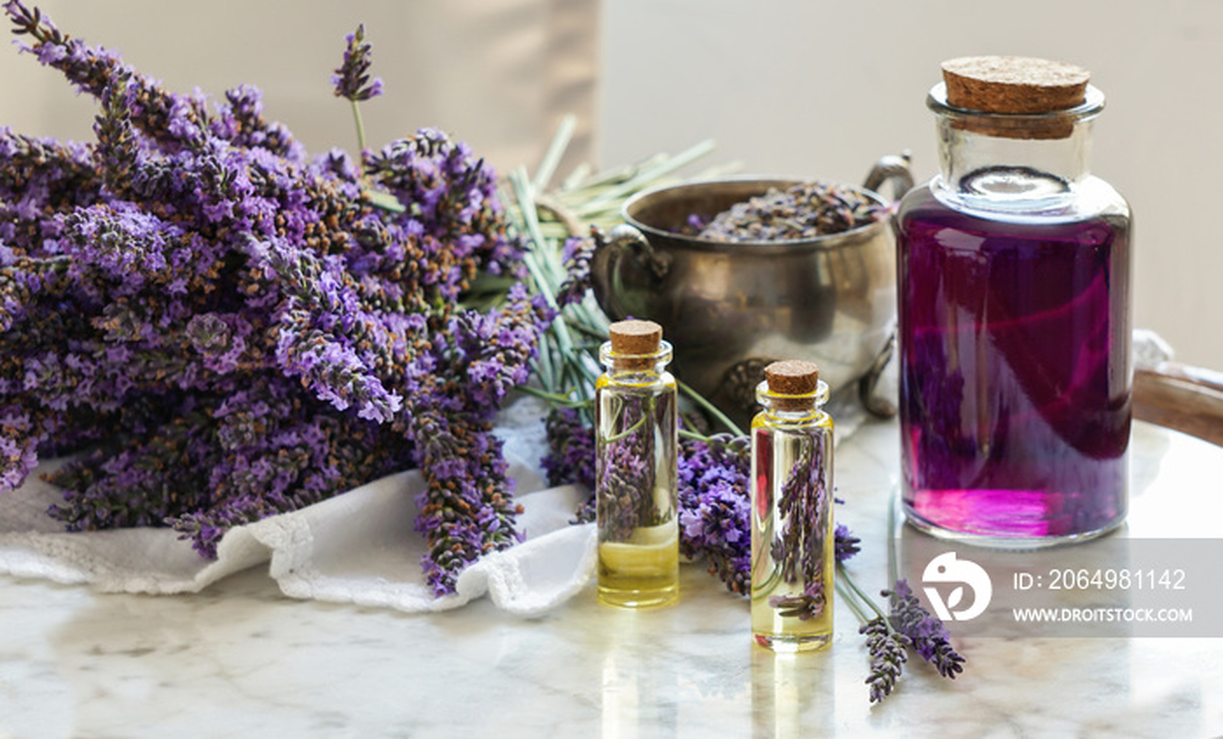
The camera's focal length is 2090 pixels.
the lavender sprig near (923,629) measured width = 1 cm.
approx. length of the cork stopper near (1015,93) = 4 cm.
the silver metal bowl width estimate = 11 cm.
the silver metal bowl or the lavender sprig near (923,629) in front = The lavender sprig.
